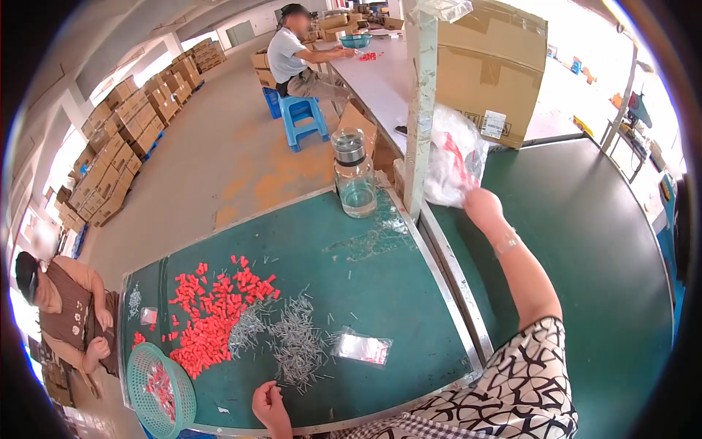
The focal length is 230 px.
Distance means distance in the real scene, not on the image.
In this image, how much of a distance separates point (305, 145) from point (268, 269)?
1674 mm

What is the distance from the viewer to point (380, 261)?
49.6cm

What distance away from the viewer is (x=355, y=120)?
1.054 m

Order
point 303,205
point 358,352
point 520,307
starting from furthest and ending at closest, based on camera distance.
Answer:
point 303,205 > point 358,352 > point 520,307

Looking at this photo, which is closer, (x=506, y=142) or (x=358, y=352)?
(x=358, y=352)

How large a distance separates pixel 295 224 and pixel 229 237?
22.2 cm

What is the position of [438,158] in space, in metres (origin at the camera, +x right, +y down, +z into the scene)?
(0.200, -0.161, 0.465)

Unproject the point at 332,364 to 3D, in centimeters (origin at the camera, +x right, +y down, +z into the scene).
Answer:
(-3.6, 26.5, 38.5)

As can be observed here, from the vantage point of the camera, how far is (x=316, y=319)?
0.440 m

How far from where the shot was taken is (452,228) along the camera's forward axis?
50.4 centimetres

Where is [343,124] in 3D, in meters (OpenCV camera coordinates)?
(-0.038, -0.591, 1.165)

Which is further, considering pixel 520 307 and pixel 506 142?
pixel 506 142

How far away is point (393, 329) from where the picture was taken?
16.16 inches

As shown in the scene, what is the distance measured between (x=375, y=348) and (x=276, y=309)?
231 millimetres

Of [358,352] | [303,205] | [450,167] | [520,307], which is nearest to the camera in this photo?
[520,307]

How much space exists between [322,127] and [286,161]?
0.452 meters

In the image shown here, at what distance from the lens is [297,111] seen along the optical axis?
1.801m

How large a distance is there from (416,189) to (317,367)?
0.429 m

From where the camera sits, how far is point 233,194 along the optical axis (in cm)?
185.7

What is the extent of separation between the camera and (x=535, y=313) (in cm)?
25.8

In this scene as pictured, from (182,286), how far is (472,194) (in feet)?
2.671

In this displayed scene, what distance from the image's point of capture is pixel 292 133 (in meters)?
1.800

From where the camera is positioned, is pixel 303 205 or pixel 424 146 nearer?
pixel 424 146
